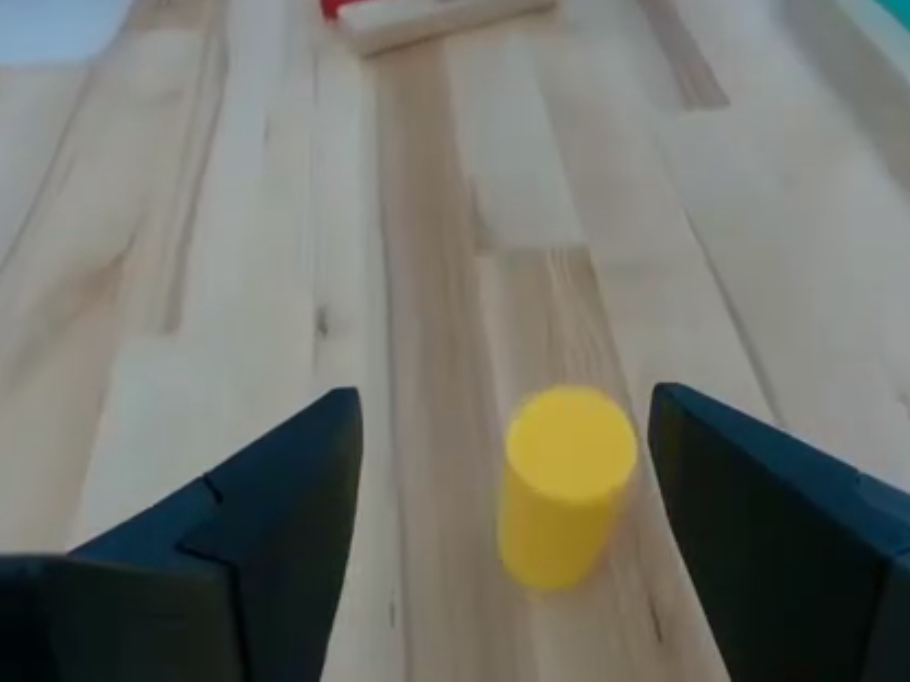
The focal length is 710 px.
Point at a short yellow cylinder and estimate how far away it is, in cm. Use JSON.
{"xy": [565, 484], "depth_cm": 15.1}
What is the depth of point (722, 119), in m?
0.33
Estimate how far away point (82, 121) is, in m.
0.34
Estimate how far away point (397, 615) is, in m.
0.19
